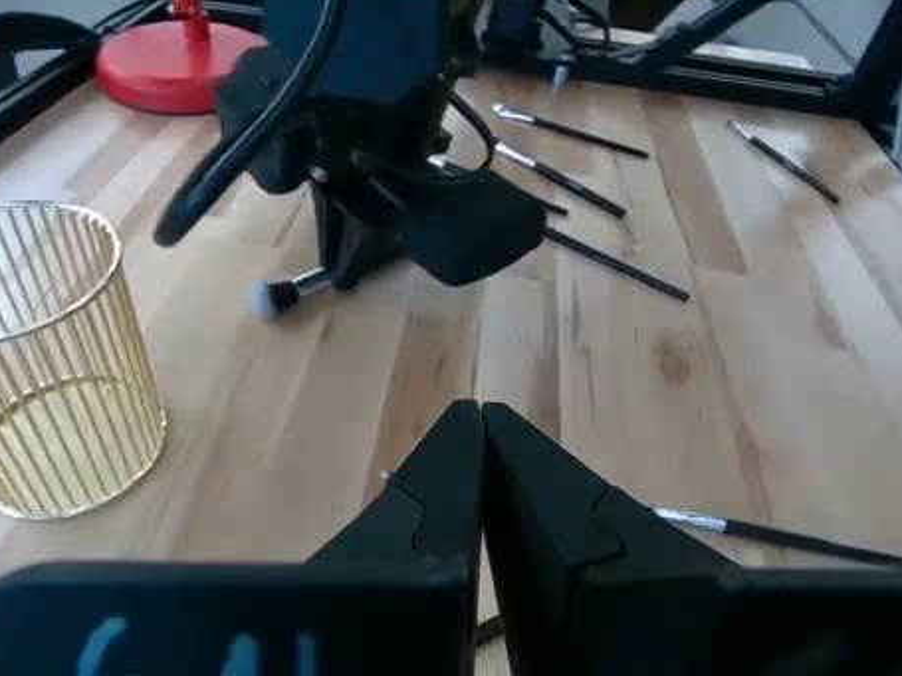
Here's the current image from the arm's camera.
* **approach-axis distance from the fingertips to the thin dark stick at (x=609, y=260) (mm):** 316
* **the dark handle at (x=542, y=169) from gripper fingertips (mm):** 426
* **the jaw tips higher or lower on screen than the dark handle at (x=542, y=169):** lower
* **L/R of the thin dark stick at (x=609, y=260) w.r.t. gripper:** right
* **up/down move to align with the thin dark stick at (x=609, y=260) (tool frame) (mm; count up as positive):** -48
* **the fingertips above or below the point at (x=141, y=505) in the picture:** above
